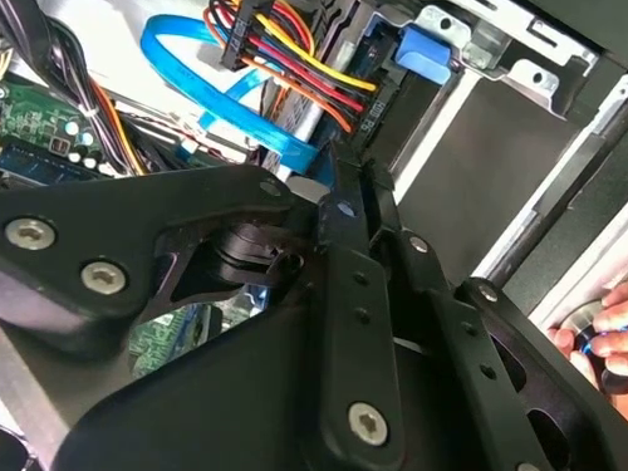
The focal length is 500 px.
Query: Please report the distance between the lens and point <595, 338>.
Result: Approximately 40.8 centimeters.
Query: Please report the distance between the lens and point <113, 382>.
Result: Approximately 6.9 centimeters.
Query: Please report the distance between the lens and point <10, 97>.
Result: Approximately 28.6 centimeters.
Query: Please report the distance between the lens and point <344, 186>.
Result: Approximately 12.8 centimeters.
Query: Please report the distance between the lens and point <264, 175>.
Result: Approximately 11.4 centimeters.
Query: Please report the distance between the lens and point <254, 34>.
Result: Approximately 15.5 centimeters.
